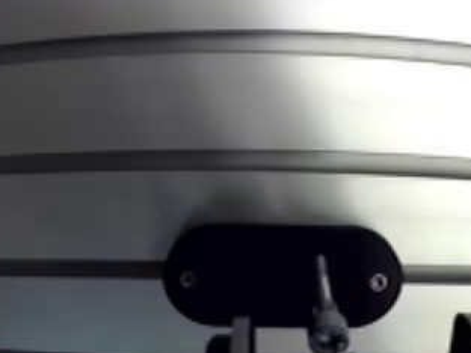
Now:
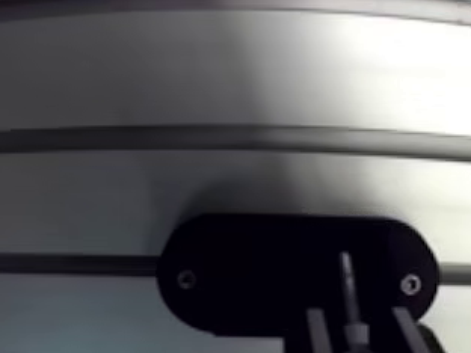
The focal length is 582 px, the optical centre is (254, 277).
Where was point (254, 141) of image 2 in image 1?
[244, 162]
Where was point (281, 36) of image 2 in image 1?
[262, 75]
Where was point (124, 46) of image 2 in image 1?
[135, 82]
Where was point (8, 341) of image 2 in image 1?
[31, 337]
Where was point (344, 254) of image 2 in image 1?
[320, 257]
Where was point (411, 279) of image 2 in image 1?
[378, 278]
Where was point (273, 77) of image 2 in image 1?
[260, 109]
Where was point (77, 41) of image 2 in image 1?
[95, 78]
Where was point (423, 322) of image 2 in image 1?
[392, 316]
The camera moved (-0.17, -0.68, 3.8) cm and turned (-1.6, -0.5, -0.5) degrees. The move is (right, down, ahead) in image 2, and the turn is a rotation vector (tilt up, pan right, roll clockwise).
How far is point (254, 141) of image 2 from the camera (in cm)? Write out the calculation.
Match in image 1: (244, 162)
Lens distortion: small
Corrected for the turn = (244, 162) rotated by (1.6, 0.5, 0.5) degrees = (250, 145)
Parallax in x = 250 - 254 = -4 px, too small to triangulate
Depth ≈ 20.3 cm
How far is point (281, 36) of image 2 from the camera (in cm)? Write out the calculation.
Match in image 1: (262, 75)
Lens distortion: too large to triangulate
Depth ≈ 18.3 cm
